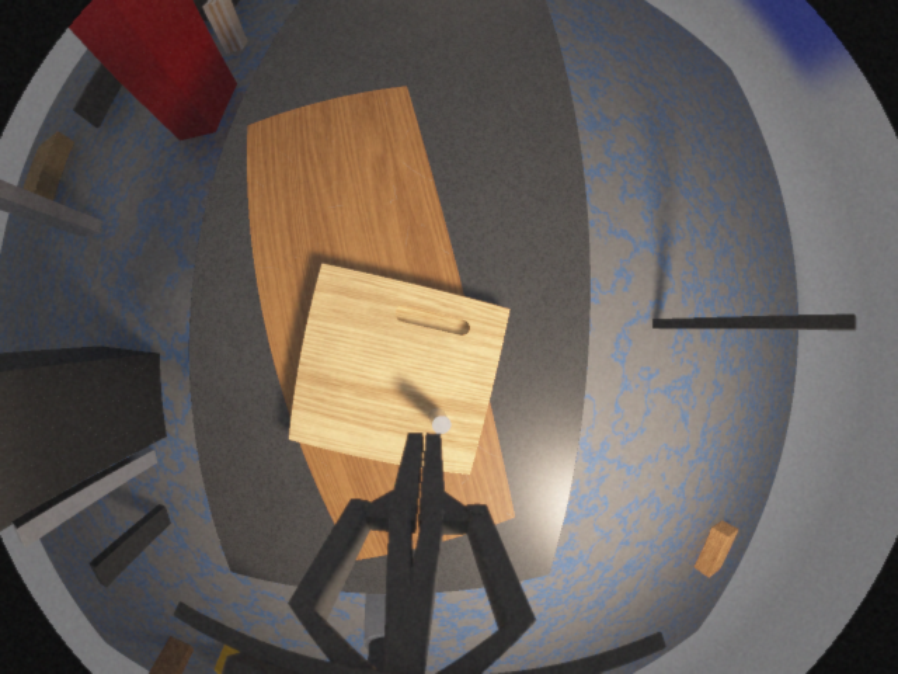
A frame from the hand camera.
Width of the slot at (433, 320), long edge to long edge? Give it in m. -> 0.017 metres
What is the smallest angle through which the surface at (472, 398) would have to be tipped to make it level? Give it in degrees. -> 0 degrees
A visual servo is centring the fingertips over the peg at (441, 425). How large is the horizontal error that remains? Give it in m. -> 0.052 metres
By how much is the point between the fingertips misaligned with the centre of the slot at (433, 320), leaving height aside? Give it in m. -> 0.067 metres
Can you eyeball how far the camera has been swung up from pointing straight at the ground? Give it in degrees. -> 10 degrees
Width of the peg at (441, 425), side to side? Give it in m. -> 0.019 metres
